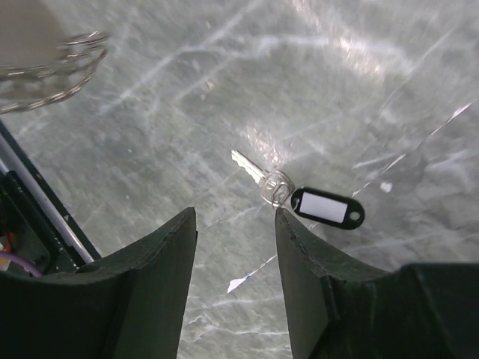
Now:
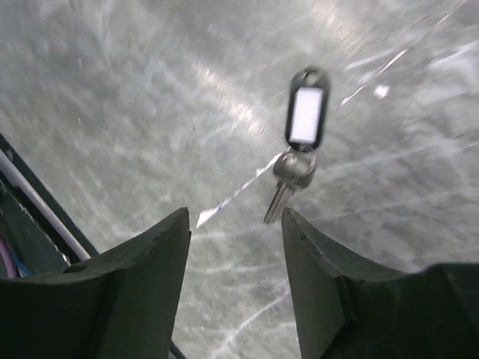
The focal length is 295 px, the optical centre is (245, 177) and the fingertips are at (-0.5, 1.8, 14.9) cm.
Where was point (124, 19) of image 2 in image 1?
[167, 120]
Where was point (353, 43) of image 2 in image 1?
[359, 147]
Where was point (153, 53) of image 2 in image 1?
[190, 147]
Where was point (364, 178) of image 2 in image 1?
[376, 259]
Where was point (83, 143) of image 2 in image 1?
[129, 215]
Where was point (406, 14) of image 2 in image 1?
[403, 126]
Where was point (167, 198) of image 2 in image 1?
[201, 266]
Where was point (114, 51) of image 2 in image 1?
[158, 144]
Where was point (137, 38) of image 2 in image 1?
[177, 135]
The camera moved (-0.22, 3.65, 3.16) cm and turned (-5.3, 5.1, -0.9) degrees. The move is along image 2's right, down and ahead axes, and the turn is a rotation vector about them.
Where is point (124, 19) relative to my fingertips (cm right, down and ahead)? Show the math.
Match in image 1: (167, 120)
Lens distortion: small
With the camera's turn undone = (167, 120) rotated by (5.3, -5.1, 0.9) degrees = (137, 87)
Shift in y = 87 - 19 = 68 px
Pixels from centre = 87 - 177 = -90 px
Depth = (focal length * move down - pixels from centre * move ahead) / shift = (295 * 3.65 - (-90) * 3.16) / 68 = (1076.75 - (-284.4)) / 68 = 1361.15 / 68 = 20.0 cm
Right of the camera: about -8.3 cm
Down from the camera: about -10.9 cm
From the fingertips = (right, down, depth) - fingertips = (-8.3, -10.9, 20.0) - (-0.5, 1.8, 14.9) = (-7.8, -12.7, 5.1) cm
Between the fingers? no
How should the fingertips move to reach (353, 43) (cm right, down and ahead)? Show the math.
Match in image 1: (359, 147)
Lens distortion: small
With the camera's turn undone = (359, 147) rotated by (5.3, -5.1, 0.9) degrees = (332, 122)
Shift in y = 122 - 43 = 79 px
Pixels from centre = 122 - 177 = -55 px
Depth = (focal length * move down - pixels from centre * move ahead) / shift = (295 * 3.65 - (-55) * 3.16) / 79 = (1076.75 - (-173.8)) / 79 = 1250.55 / 79 = 15.8 cm
Right of the camera: about 5.9 cm
Down from the camera: about -7.3 cm
From the fingertips = (right, down, depth) - fingertips = (5.9, -7.3, 15.8) - (-0.5, 1.8, 14.9) = (6.4, -9.1, 0.9) cm
Between the fingers? no
